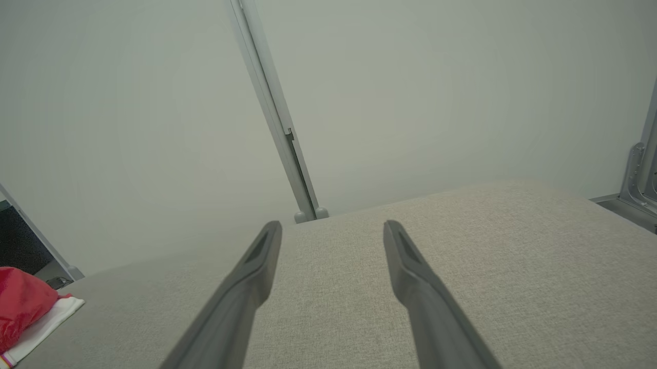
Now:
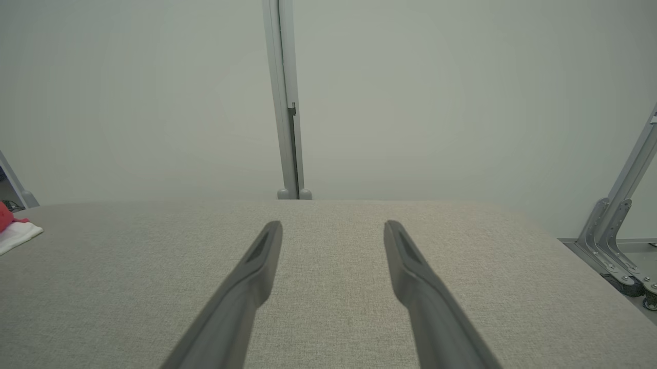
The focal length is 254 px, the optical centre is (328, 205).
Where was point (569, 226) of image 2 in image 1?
[606, 182]
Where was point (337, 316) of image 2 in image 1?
[365, 336]
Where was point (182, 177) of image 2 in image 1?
[204, 222]
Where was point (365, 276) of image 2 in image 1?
[388, 287]
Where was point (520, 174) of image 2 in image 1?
[537, 140]
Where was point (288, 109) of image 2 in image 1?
[286, 136]
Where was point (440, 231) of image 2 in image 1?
[459, 223]
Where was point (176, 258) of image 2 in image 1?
[203, 305]
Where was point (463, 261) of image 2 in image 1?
[489, 249]
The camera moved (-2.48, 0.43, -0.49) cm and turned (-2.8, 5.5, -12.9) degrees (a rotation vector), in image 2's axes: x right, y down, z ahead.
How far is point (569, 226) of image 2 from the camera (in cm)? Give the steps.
Same point in image 1: (606, 182)
Lens distortion: too large to triangulate
Depth ≈ 81.8 cm
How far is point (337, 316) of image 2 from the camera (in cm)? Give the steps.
Same point in image 1: (365, 336)
Lens distortion: small
Without the rotation = (365, 336) rotated by (2.8, -5.5, 12.9) degrees = (312, 322)
Parallax in x = 312 - 337 = -25 px
Pixels from centre = 312 - 328 = -16 px
Depth = (focal length · move right - pixels from centre · move ahead) / parallax = (254 · (-2.48) - (-16) · (-0.49)) / (-25) = (-629.92 - 7.84) / (-25) = -637.76 / (-25) = 25.5 cm
